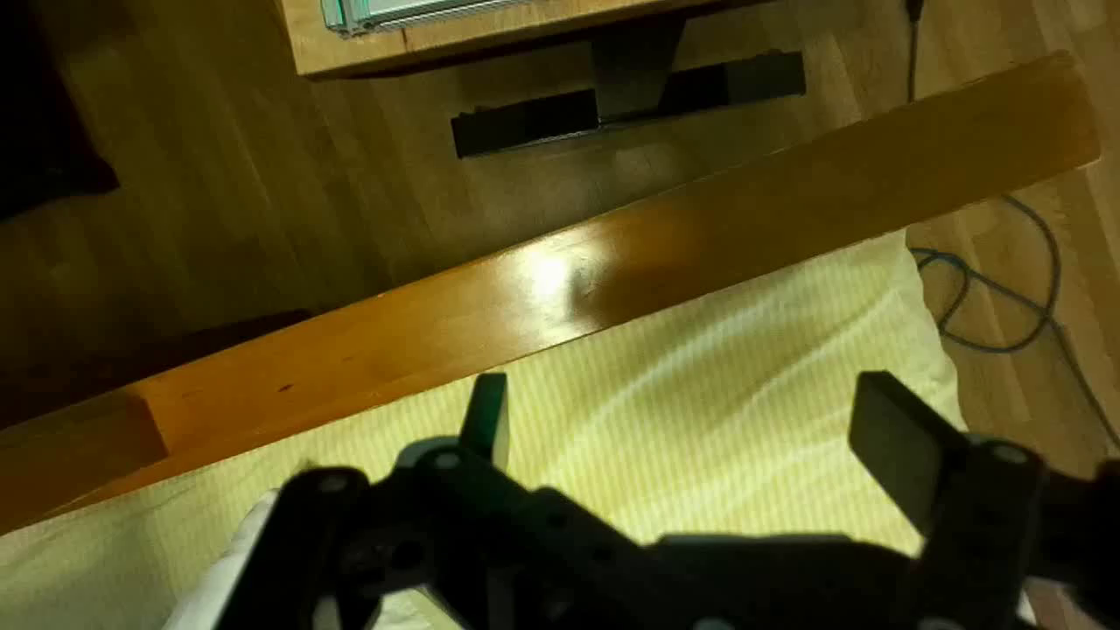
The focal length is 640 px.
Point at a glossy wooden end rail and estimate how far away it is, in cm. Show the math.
Pixel: (438, 324)
Opposite edges: (520, 247), (554, 345)
Size in the image = sqrt((554 - 520)**2 + (345 - 247)**2) = 104 px
Real size ~ 6.3 cm
Distance = focal length * real size / size in the image = 640 * 6.3 / 104 = 38.8 cm
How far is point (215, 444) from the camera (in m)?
0.410
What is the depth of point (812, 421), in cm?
45.4
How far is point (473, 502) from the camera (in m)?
0.102
